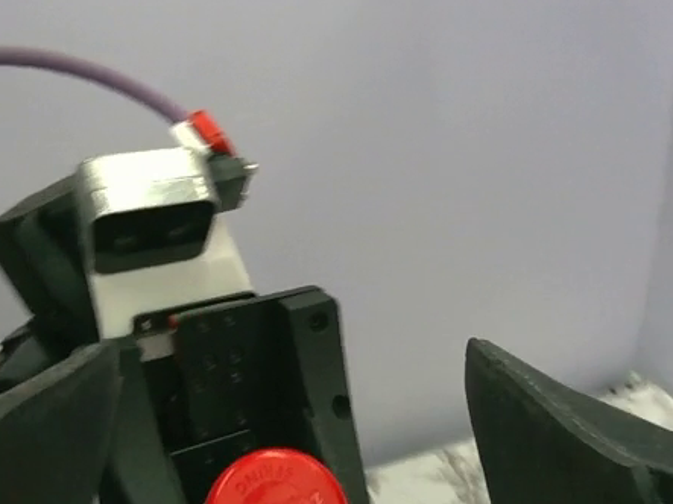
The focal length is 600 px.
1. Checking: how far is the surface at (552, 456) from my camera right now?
The camera is 0.093 m from the surface at (552, 456).
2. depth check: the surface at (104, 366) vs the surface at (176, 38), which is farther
The surface at (176, 38) is further.
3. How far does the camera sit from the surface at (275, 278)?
0.703 m, roughly.
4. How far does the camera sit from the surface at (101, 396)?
Estimated at 0.134 m.
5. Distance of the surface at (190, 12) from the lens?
0.566 m from the camera.
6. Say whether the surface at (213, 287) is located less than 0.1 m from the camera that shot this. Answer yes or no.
no
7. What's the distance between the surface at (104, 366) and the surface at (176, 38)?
Estimated: 0.502 m.
